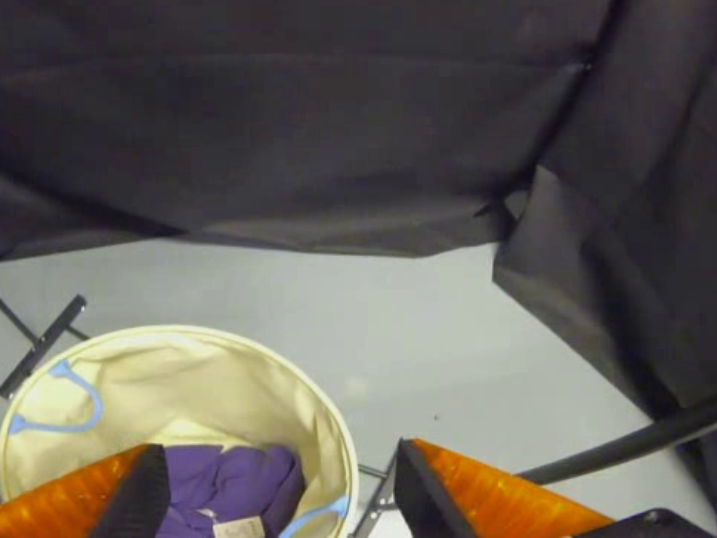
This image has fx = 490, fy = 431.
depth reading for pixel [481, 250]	144 cm.
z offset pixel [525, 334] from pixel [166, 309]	18 cm.
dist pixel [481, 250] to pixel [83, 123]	117 cm.
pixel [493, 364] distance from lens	125 cm.
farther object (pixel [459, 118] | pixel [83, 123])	Pixel [459, 118].
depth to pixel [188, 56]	64 cm.
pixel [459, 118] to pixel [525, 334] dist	74 cm.
